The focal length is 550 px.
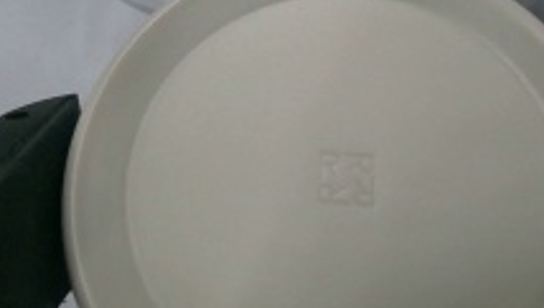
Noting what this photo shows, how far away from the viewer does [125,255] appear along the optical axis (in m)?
0.08

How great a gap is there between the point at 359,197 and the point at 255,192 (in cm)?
1.6

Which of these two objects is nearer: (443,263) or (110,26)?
(443,263)

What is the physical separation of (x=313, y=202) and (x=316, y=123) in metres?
0.01

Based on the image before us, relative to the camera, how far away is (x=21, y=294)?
0.08 metres

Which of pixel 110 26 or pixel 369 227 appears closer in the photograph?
pixel 369 227

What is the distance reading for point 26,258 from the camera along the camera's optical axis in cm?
7.7

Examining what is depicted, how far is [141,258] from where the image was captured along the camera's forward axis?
81 millimetres

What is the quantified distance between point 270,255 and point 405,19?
0.04m

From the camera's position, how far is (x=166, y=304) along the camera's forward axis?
0.257 feet

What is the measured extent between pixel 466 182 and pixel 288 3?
4.1 centimetres

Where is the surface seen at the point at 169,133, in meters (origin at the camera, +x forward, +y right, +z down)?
(0.087, -0.016, -0.003)

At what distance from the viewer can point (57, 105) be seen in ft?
0.29

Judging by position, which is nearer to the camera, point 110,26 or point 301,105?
point 301,105

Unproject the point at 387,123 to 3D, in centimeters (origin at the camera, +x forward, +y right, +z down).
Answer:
(8.5, 1.8, -0.5)

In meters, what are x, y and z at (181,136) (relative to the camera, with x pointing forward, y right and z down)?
(0.087, -0.014, -0.003)

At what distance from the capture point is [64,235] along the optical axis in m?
0.08

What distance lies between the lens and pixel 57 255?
3.34 inches

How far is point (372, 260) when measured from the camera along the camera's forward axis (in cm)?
7.8

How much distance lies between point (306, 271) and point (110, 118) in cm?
3.8

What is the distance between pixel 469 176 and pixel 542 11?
236 millimetres
